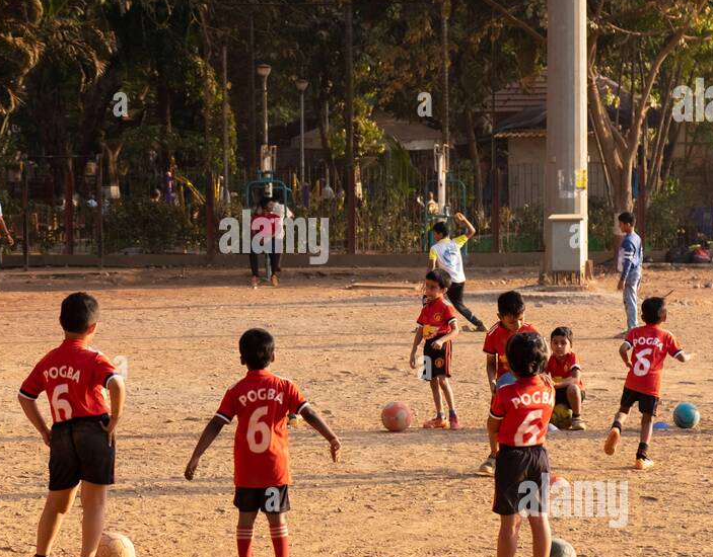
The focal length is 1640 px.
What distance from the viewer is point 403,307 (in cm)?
2333

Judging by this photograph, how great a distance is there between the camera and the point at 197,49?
3695 centimetres

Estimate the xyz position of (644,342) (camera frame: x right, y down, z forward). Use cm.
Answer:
(196, 44, 1129)

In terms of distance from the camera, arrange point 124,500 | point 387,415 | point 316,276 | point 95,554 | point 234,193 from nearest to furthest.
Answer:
1. point 95,554
2. point 124,500
3. point 387,415
4. point 316,276
5. point 234,193

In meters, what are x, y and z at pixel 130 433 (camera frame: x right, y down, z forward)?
(-1.68, 1.16, 12.14)

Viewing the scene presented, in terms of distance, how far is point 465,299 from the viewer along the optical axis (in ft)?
81.1

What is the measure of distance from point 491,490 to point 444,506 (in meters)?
0.51

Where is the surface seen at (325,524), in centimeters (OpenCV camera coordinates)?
(-18, 137, 917)

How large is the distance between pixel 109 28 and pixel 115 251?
18.7 feet

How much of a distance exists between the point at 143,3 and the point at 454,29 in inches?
269

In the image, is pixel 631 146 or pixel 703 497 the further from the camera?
pixel 631 146

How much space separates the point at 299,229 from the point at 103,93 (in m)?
13.1

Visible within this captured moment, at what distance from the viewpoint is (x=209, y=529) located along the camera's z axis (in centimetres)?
899

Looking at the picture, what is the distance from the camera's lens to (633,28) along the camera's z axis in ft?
109

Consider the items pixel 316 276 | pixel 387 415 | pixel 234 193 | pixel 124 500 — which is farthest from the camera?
pixel 234 193

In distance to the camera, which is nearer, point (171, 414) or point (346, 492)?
point (346, 492)

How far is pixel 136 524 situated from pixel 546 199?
20.6 meters

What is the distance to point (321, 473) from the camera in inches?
422

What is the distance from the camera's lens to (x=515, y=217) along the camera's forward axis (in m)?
33.2

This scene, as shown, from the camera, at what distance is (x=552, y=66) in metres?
25.0

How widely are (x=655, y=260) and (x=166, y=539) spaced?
84.2ft

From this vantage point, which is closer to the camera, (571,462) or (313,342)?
(571,462)

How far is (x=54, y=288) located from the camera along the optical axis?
2759 cm
